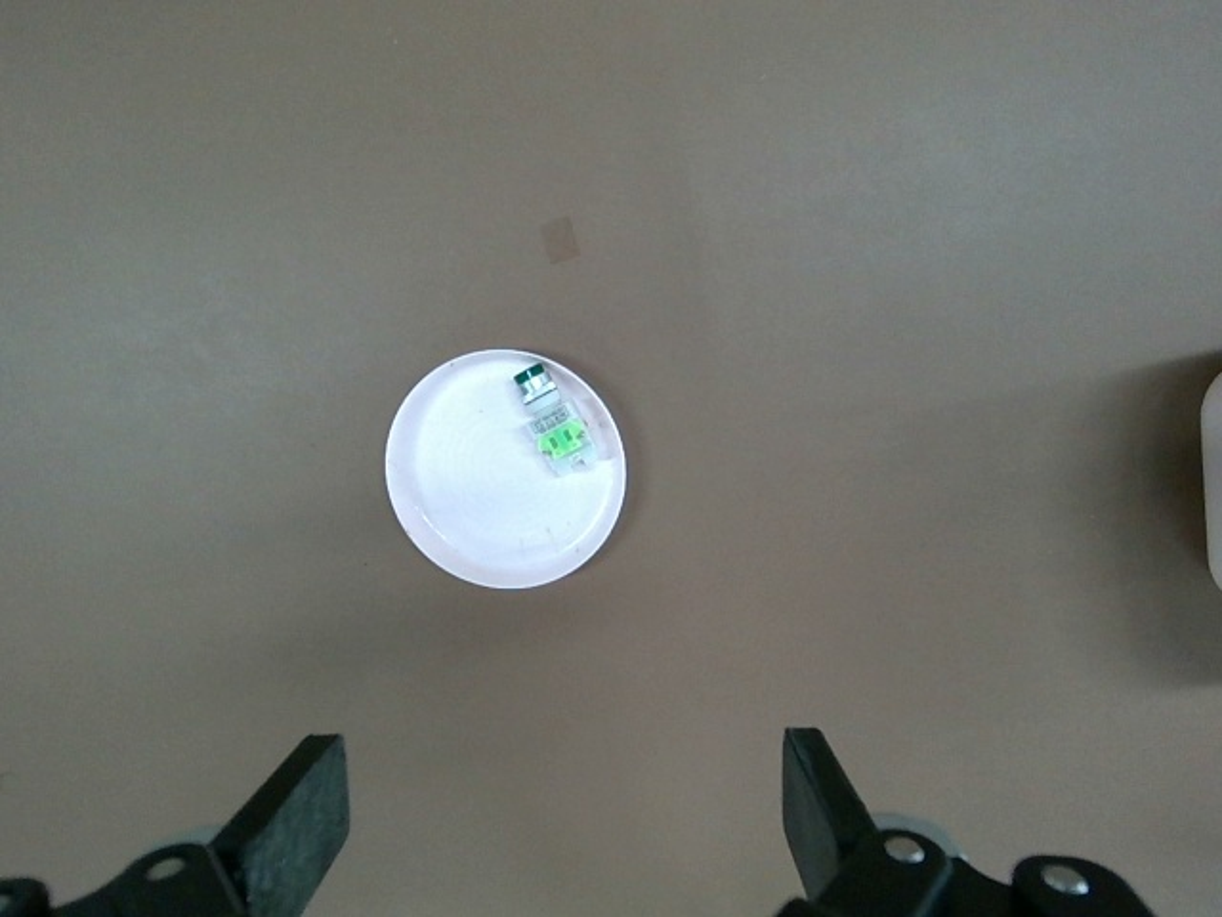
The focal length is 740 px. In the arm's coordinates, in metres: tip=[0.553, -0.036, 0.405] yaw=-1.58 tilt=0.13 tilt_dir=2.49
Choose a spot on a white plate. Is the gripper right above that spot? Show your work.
White plate: at (482, 505)
Spot straight below the gripper: (644, 445)
Error right in the image: about -0.129 m
Error up in the image: about -0.046 m
Image right, in the arm's axes = (cos(yaw), sin(yaw)) = (cos(-1.58), sin(-1.58)) = (-0.009, -1.000)
Image up, in the arm's axes = (-sin(yaw), cos(yaw)) = (1.000, -0.009)
Move = error right * image right + error up * image up = -0.129 * (-0.009, -1.000) + (-0.046) * (1.000, -0.009) = (-0.045, 0.129) m
Target = tip + move = (0.553, -0.036) + (-0.045, 0.129) = (0.508, 0.093) m
Length of the move = sqrt((-0.045)^2 + 0.129^2) = 0.137 m
Lined up (within 0.02 m)? 0.137 >= 0.02, so no
